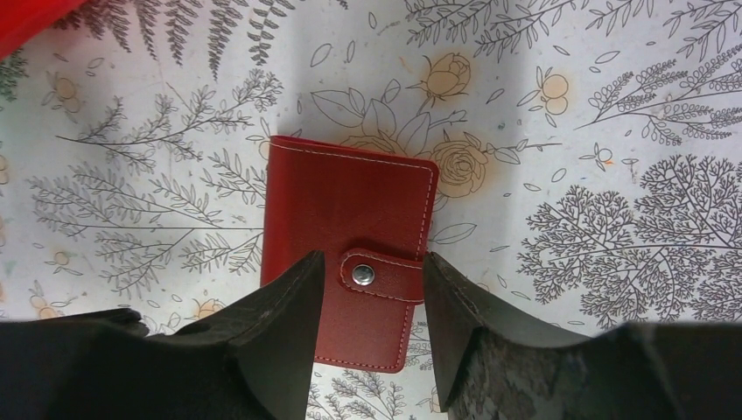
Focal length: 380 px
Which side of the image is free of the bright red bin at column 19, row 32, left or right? right
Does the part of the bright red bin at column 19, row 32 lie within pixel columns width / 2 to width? no
